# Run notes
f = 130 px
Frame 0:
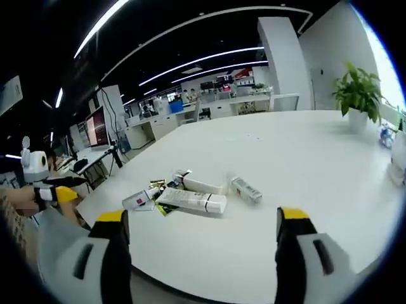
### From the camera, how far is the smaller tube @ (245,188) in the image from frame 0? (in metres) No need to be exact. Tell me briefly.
Approximately 0.28 m.

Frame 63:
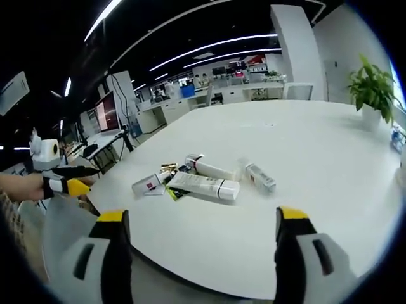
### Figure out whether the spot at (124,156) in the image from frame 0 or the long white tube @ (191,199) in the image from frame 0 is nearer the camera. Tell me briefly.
The long white tube @ (191,199) in the image from frame 0, by the look of it.

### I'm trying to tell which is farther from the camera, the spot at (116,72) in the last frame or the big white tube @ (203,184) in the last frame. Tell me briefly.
It would be the spot at (116,72) in the last frame.

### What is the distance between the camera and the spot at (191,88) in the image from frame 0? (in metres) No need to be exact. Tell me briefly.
5.82 m from the camera.

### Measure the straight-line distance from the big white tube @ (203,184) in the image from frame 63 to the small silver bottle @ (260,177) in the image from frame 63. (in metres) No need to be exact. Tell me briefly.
That's roughly 0.13 m.

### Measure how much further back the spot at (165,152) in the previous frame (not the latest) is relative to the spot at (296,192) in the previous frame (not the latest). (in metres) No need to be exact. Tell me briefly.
by 0.46 m

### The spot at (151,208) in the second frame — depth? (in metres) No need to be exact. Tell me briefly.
Close to 0.30 m.

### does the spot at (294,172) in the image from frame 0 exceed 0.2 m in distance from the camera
Yep.

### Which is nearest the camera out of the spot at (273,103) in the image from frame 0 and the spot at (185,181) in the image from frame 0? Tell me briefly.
The spot at (185,181) in the image from frame 0, it seems.

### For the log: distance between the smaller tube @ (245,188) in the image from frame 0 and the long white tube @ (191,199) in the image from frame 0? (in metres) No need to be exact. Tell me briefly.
Roughly 0.12 m.

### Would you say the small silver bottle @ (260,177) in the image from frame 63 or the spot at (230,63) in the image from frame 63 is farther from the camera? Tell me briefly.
That would be the spot at (230,63) in the image from frame 63.

